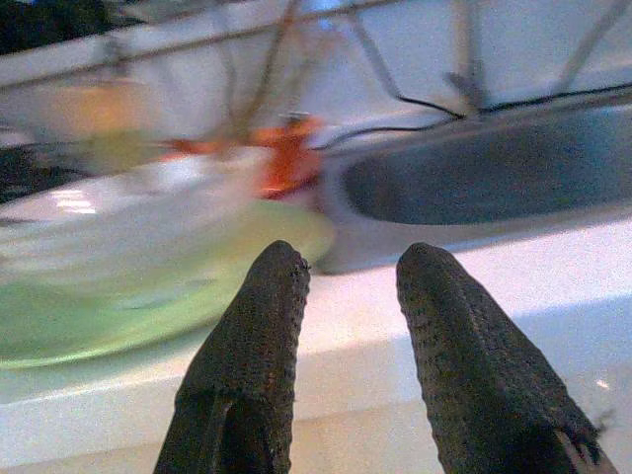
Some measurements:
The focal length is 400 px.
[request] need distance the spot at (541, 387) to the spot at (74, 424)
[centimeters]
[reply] 19.9
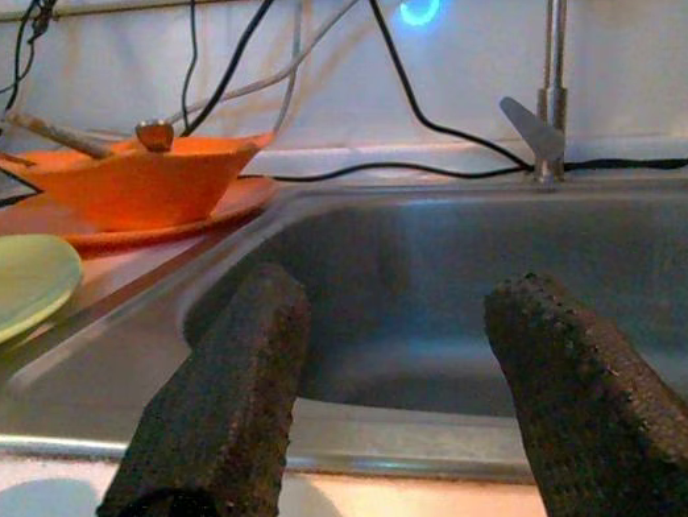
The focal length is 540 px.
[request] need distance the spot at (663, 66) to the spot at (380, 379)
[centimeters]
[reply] 41.0
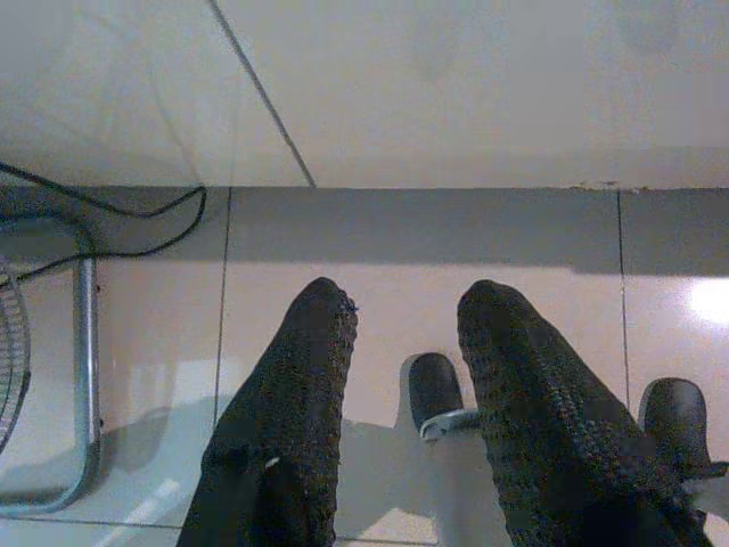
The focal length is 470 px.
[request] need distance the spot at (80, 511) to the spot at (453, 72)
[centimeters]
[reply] 74.0
